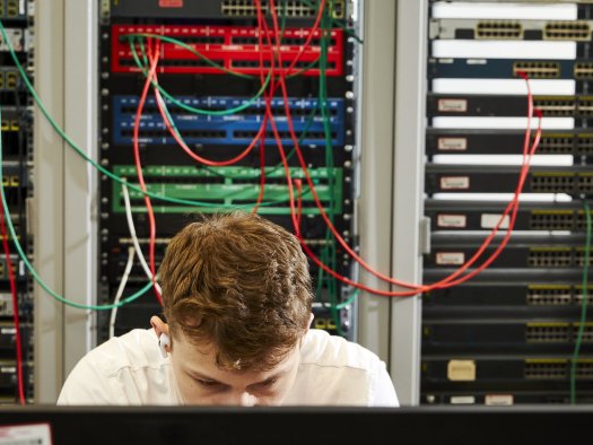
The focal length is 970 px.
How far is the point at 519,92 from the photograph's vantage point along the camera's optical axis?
2799mm

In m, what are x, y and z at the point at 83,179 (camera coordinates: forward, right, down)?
(2.59, -0.57, -0.12)

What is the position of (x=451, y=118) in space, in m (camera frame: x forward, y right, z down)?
(2.80, 0.45, -0.30)

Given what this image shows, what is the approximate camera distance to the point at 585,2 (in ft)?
9.11

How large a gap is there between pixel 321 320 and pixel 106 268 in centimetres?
63

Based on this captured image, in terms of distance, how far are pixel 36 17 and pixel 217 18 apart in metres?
0.50

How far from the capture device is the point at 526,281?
2.85 m

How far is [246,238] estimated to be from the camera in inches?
51.1

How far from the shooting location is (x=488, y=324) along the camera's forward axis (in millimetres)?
2823

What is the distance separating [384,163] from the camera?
8.69 feet

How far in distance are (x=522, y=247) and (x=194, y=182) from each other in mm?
966

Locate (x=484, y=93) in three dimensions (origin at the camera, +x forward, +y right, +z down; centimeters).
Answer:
(280, 54, -37)

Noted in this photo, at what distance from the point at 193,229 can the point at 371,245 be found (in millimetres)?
1374

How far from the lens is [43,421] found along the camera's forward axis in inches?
27.1

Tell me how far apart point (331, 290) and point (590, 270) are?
2.63ft

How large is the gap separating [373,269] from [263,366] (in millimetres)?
1439

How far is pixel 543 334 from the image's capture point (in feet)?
9.32

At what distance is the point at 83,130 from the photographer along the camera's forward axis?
2.57 metres
